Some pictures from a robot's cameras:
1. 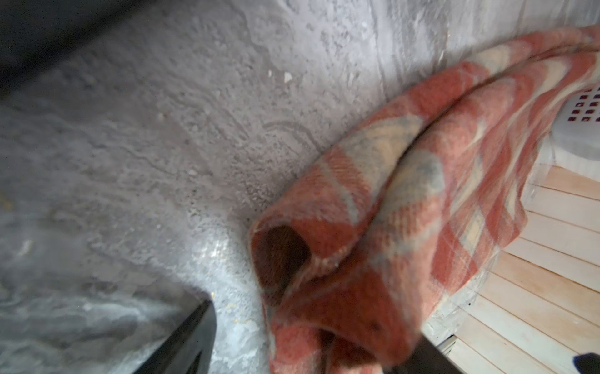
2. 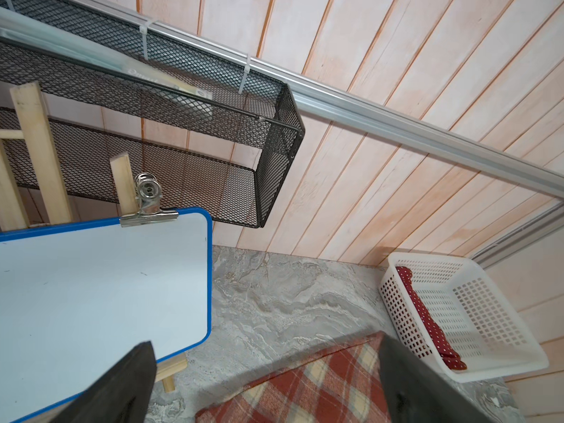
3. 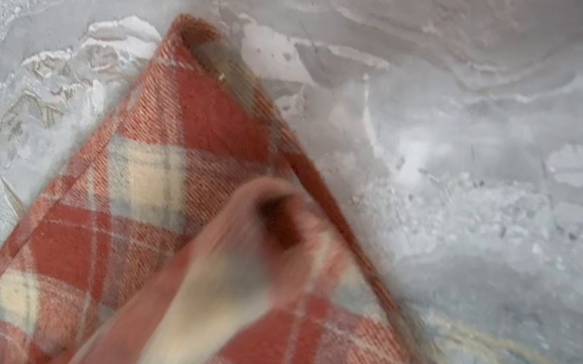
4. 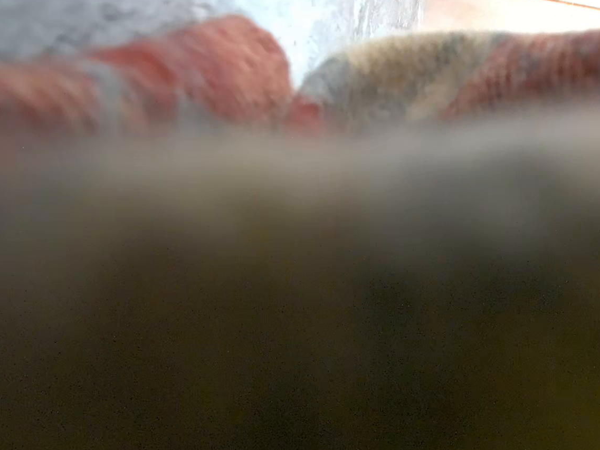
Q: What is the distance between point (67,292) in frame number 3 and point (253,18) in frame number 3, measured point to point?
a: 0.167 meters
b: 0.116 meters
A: a
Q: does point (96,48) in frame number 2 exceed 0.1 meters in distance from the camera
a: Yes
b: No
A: a
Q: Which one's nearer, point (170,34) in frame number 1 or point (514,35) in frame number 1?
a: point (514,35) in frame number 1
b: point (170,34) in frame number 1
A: b
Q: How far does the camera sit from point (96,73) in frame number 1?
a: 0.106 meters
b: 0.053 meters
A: b
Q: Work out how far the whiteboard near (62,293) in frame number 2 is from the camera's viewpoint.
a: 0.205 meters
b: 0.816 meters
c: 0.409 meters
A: a
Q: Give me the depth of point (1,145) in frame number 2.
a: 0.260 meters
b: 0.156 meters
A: b
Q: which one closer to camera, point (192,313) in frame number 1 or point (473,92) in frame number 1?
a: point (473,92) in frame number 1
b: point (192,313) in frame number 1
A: b
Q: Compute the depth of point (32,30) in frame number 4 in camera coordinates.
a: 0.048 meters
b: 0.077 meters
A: a
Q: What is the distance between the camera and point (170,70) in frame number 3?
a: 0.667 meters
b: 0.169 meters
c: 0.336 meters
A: b
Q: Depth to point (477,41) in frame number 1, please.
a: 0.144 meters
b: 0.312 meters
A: a
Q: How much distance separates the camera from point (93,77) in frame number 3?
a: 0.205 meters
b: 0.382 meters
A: a
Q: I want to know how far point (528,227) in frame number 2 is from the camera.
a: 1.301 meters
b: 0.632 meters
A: b
